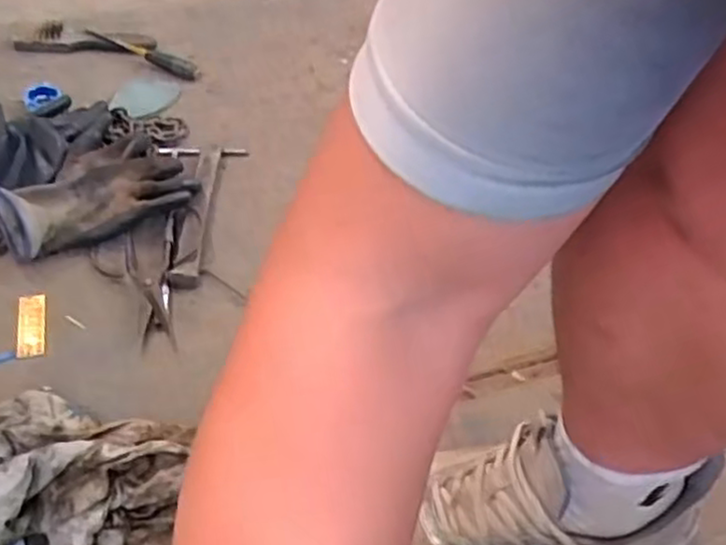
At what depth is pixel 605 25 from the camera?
0.171 meters

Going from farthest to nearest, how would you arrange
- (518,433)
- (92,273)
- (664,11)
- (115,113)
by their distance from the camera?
(115,113) > (92,273) > (518,433) > (664,11)

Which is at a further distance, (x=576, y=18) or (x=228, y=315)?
(x=228, y=315)

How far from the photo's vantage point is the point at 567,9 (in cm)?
17.1

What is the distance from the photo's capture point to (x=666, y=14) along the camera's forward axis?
17.0 cm

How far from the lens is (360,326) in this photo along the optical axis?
23.1 cm

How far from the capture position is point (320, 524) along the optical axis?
9.55 inches

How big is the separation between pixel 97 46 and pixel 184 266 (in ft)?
1.760

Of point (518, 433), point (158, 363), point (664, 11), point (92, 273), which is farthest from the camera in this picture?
point (92, 273)

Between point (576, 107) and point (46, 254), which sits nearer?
point (576, 107)

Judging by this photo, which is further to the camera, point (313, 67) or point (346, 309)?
point (313, 67)

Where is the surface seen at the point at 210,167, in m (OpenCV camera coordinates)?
(-0.192, -0.132, 0.887)

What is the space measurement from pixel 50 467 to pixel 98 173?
39.1cm

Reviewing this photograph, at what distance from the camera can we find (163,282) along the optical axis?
73.5cm

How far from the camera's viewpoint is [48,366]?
2.202ft

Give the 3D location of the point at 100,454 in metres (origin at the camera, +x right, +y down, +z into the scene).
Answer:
(-0.197, 0.137, 0.523)

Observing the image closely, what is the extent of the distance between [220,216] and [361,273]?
2.055 ft

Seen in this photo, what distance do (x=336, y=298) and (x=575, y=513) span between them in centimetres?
34.1

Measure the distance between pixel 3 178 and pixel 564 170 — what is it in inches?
30.00

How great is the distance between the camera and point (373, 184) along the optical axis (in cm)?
21.5

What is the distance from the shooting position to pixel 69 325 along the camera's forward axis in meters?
0.710

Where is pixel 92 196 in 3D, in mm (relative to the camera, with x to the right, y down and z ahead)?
(-304, -85, 780)

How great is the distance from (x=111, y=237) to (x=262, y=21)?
622 mm
